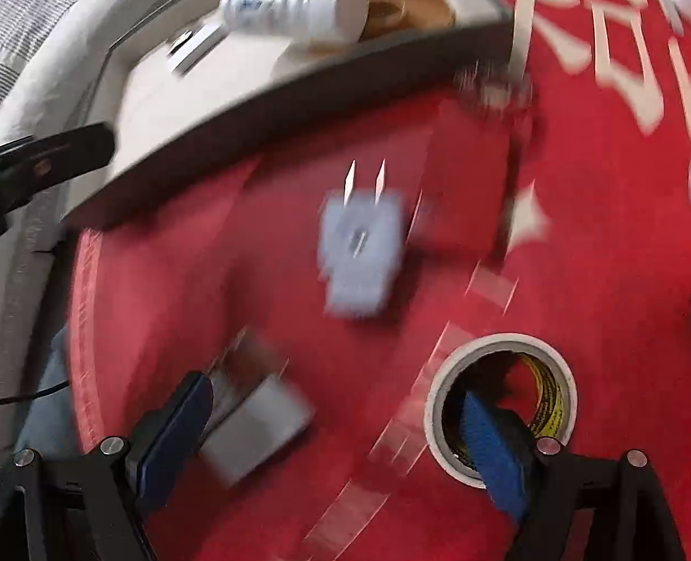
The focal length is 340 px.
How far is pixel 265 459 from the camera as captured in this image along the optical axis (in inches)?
4.89

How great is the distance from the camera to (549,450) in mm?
68

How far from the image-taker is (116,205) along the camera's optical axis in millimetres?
171

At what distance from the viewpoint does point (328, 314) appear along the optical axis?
130mm

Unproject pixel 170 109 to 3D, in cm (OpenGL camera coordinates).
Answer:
(-11.5, 11.5, -18.6)

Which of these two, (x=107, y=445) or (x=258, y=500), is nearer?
(x=107, y=445)

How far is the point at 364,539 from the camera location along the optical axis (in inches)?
4.19

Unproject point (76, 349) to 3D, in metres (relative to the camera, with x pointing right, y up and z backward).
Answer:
(-0.180, -0.046, -0.174)

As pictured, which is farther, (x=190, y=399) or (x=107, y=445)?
(x=190, y=399)

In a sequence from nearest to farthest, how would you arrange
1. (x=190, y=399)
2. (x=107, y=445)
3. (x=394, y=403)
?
(x=107, y=445)
(x=190, y=399)
(x=394, y=403)

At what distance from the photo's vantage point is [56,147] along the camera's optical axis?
0.249 feet

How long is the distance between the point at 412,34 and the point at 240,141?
97 millimetres

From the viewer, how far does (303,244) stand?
0.139 metres

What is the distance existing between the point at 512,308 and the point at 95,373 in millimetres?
224

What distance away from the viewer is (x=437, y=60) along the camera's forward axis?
12.9 cm

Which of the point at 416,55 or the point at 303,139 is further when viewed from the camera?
the point at 303,139

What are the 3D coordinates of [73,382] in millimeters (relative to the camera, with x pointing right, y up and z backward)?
(-184, -69, -171)

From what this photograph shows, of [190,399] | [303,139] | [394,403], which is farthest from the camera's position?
[303,139]

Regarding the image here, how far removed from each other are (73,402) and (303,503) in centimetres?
17.6

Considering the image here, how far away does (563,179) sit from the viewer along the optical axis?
0.372 ft

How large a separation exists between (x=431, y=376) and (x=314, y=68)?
0.424 ft

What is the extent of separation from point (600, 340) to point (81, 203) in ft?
0.868

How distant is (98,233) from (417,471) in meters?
0.232
